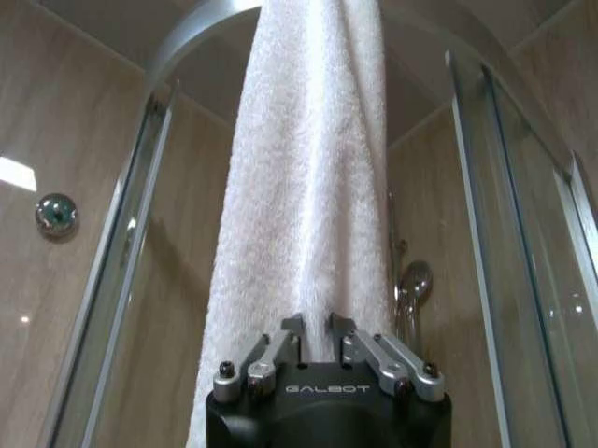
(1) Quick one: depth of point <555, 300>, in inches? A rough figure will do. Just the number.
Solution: 21
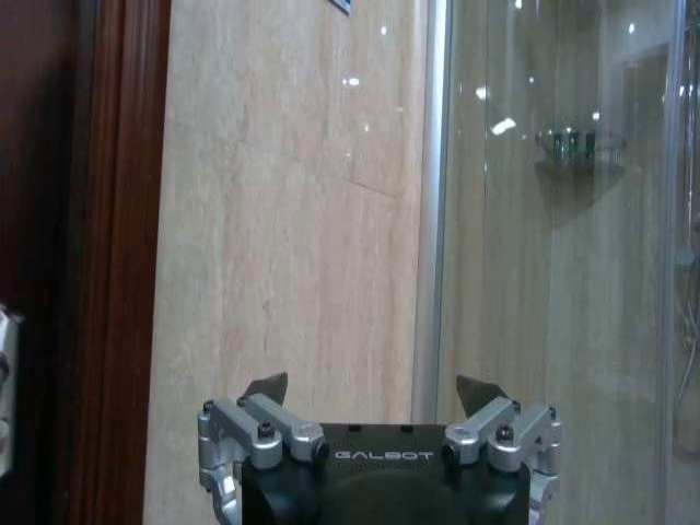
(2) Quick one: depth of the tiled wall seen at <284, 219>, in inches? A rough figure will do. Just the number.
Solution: 20
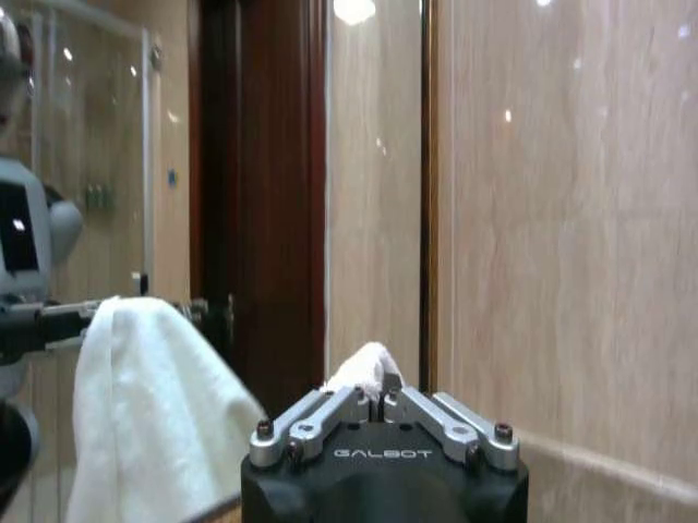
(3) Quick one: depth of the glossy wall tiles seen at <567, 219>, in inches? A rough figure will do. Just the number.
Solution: 22
